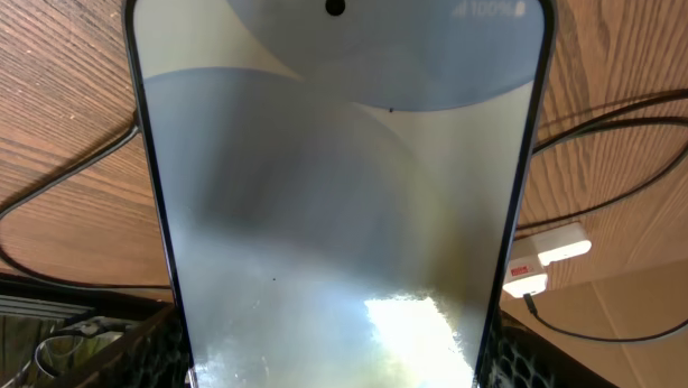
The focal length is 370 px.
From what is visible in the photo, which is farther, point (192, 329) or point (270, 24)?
point (192, 329)

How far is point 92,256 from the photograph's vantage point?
318 millimetres

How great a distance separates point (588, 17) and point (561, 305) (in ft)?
2.376

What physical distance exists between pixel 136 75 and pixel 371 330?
7.3 cm

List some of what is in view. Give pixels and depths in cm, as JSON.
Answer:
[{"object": "bright screen", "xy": [335, 196], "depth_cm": 7.4}]

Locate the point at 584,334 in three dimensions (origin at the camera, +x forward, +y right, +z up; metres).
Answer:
(0.701, 0.467, -0.273)

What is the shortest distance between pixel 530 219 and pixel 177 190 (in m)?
0.394

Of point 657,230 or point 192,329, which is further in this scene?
point 657,230

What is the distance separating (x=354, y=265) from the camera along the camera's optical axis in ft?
0.261

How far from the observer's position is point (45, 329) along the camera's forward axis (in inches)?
15.29

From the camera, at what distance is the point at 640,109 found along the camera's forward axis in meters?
0.237

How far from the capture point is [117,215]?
0.266 meters

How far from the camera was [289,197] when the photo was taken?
0.075 meters

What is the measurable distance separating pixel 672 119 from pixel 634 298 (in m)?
0.592

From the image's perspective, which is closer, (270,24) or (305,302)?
(270,24)

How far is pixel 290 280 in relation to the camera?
81 mm

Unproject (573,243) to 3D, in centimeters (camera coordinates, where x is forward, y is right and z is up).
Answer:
(40.9, 25.9, -5.6)

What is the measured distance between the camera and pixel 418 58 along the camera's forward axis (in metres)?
0.064
